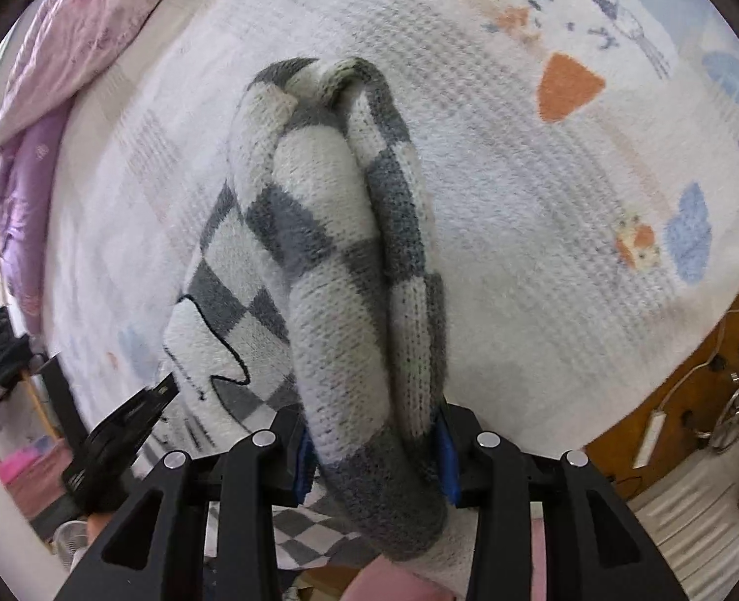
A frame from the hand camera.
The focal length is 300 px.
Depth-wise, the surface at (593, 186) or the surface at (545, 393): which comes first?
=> the surface at (593, 186)
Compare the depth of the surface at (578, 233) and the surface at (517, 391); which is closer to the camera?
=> the surface at (578, 233)
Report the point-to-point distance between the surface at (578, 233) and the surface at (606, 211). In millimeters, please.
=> 27 mm
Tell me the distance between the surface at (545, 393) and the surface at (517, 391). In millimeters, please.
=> 22 mm
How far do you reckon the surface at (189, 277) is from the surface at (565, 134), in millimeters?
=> 308 mm
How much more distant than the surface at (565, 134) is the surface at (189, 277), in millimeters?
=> 97 mm
